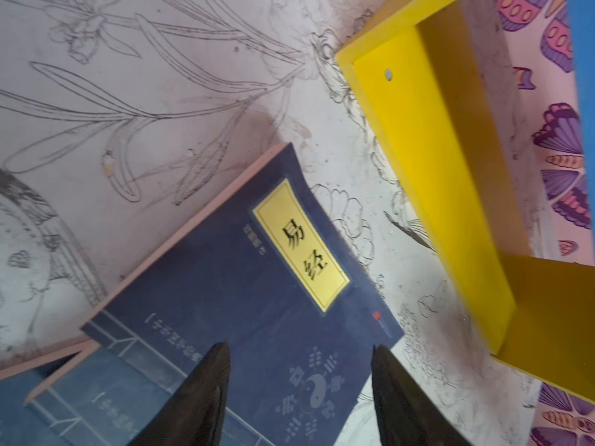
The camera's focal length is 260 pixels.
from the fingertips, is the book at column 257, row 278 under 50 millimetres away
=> nope
